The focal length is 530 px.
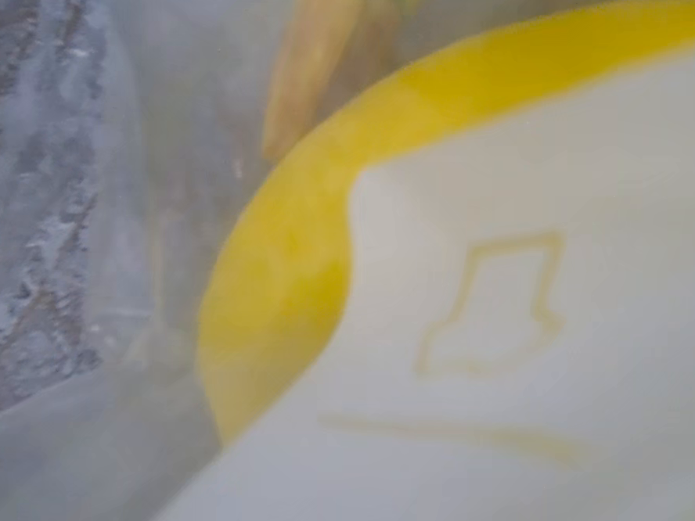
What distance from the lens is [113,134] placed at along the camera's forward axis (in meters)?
0.14

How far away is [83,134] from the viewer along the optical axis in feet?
0.48

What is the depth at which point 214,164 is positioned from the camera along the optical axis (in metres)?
0.14

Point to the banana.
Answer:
(291,260)

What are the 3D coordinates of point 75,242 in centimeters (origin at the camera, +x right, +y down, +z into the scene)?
(-7.2, -0.4, 14.1)

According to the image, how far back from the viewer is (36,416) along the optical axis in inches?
5.27

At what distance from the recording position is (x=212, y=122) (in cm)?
14.2

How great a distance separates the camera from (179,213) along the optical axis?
0.14 metres

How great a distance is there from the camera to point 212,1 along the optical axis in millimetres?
148

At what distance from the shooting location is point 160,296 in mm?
135
